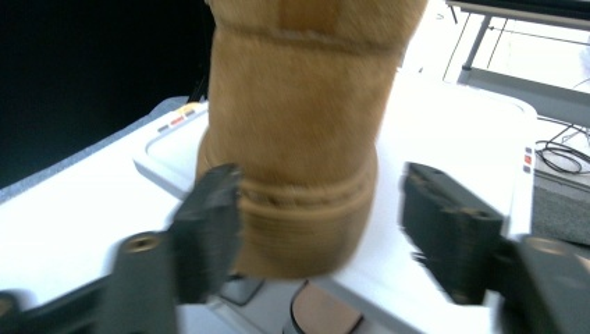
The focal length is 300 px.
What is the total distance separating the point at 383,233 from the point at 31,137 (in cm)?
125.7

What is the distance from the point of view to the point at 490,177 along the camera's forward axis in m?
0.19

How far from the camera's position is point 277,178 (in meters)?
0.12

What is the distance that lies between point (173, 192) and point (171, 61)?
1353 millimetres

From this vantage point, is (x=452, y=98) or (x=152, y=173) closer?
(x=152, y=173)

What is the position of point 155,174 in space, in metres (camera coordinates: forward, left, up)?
(0.193, 0.089, -0.005)

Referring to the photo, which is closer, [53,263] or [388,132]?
[388,132]

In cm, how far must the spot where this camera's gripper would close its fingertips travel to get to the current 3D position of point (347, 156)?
2.1

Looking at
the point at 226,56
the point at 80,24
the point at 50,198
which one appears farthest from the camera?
the point at 80,24

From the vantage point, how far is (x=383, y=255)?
14.8cm

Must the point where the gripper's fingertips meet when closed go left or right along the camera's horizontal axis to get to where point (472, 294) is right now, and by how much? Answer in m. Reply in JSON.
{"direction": "right", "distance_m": 0.035}

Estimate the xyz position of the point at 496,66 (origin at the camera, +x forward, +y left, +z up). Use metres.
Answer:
(1.509, -1.014, 0.505)

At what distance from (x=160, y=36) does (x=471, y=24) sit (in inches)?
58.46

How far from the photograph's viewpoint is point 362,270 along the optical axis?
0.14 meters

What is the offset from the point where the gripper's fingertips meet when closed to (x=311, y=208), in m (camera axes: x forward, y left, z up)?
(0.011, 0.002, -0.010)

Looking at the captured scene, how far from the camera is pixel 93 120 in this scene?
116.7 centimetres

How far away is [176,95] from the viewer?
1465mm

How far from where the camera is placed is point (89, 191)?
408 mm

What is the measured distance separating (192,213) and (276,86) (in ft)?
0.20

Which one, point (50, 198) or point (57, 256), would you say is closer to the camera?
point (57, 256)

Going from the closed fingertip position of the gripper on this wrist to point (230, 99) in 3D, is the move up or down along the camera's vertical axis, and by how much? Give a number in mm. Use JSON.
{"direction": "up", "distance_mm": 34}

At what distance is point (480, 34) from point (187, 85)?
135.4cm

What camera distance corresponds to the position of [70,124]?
3.589 feet

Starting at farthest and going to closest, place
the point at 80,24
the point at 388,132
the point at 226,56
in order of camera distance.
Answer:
the point at 80,24, the point at 388,132, the point at 226,56

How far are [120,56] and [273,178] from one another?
1.29 metres

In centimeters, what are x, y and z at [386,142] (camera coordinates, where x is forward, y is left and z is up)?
(22.2, -6.7, 1.8)

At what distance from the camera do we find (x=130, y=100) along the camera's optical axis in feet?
4.17
